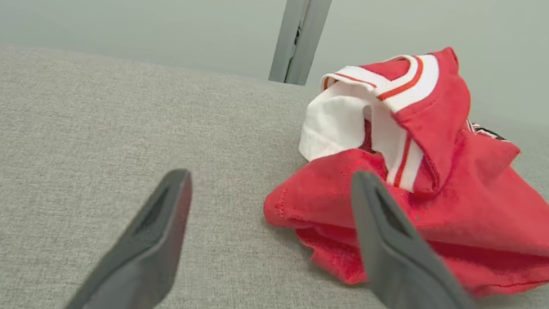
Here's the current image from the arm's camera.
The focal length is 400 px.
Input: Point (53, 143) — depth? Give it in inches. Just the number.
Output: 10.4
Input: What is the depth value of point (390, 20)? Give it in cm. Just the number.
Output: 73.8
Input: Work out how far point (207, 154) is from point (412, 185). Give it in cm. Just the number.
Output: 14.9
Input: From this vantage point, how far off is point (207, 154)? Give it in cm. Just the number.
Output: 29.1
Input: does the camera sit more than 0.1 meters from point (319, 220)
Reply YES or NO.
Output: YES
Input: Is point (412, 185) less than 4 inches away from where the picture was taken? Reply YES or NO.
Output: NO
